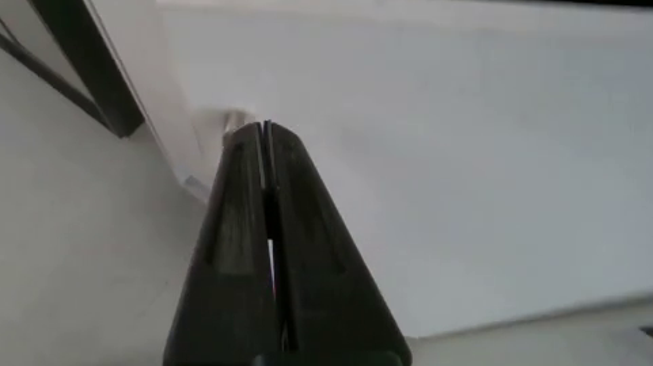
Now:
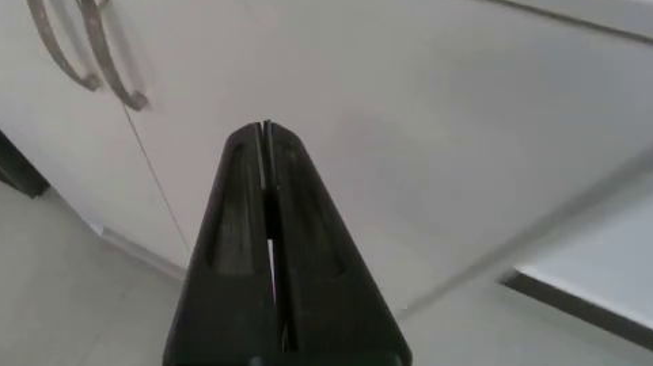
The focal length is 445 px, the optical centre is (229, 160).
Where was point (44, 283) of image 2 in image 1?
[124, 224]
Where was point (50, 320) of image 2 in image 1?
[127, 260]
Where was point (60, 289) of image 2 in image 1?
[139, 232]
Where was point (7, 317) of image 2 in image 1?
[88, 250]
